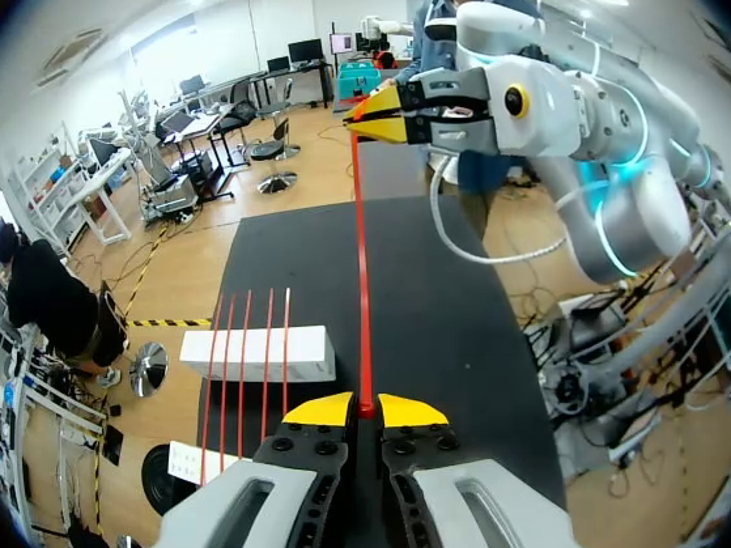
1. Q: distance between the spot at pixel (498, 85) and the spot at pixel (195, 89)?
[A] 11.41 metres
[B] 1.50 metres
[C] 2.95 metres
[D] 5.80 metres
D
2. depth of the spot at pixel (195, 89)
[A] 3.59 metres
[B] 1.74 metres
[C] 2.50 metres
A
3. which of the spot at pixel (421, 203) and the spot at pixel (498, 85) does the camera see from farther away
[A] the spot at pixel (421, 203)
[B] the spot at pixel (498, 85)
A
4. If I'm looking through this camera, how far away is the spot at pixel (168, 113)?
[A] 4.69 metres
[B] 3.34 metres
B
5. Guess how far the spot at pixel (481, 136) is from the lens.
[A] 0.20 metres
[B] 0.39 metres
A
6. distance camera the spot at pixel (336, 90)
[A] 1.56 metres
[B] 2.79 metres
A
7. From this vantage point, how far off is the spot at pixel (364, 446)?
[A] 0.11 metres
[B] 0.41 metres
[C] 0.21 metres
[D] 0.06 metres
B
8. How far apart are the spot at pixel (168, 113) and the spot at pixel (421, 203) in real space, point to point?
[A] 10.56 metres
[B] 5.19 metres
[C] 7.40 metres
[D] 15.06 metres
B
